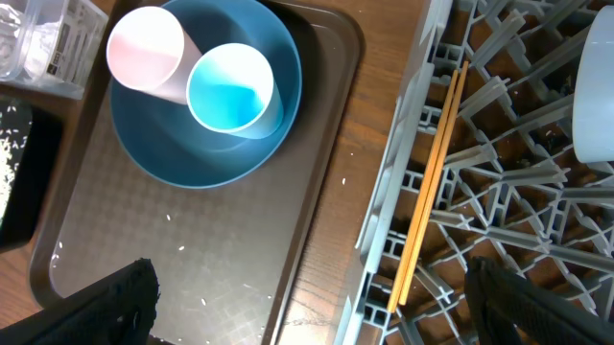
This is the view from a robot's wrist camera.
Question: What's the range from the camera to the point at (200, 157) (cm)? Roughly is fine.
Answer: 35 centimetres

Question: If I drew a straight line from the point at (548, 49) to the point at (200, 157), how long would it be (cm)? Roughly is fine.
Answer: 37 centimetres

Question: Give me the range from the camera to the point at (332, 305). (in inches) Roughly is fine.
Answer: 13 inches

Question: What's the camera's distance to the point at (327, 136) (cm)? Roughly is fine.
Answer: 33 centimetres

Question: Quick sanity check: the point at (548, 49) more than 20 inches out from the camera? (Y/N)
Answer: N

